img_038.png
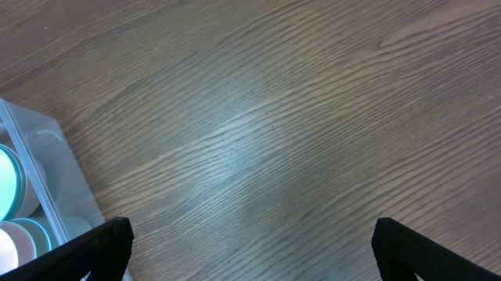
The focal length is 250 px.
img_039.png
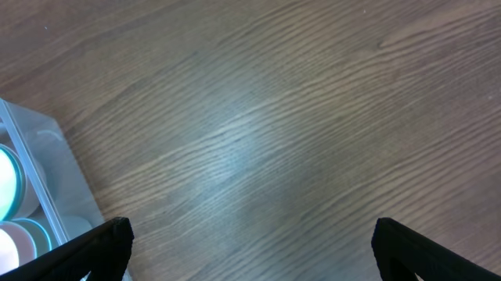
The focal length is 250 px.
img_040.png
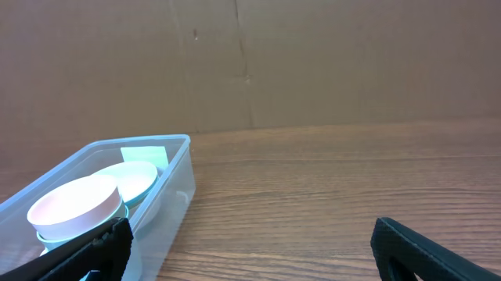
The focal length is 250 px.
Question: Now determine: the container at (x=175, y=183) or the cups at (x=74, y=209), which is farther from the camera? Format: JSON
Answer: {"answer": "container"}

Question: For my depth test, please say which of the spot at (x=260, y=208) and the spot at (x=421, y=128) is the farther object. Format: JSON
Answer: {"answer": "spot at (x=421, y=128)"}

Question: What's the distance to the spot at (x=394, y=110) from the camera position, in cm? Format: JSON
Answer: {"answer_cm": 56.9}

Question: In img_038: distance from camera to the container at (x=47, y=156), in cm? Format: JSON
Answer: {"answer_cm": 30.9}

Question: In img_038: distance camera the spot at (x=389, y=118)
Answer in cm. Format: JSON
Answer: {"answer_cm": 36.2}

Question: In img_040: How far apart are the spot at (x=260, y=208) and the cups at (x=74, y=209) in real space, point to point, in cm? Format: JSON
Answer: {"answer_cm": 23.6}

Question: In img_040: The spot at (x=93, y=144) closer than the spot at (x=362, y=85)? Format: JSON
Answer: {"answer": true}

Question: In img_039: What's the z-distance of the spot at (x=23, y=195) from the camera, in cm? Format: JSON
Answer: {"answer_cm": 30.8}

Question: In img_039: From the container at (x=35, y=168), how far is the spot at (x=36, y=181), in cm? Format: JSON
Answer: {"answer_cm": 1.5}

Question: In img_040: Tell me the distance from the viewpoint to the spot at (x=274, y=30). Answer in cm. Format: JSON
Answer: {"answer_cm": 53.2}

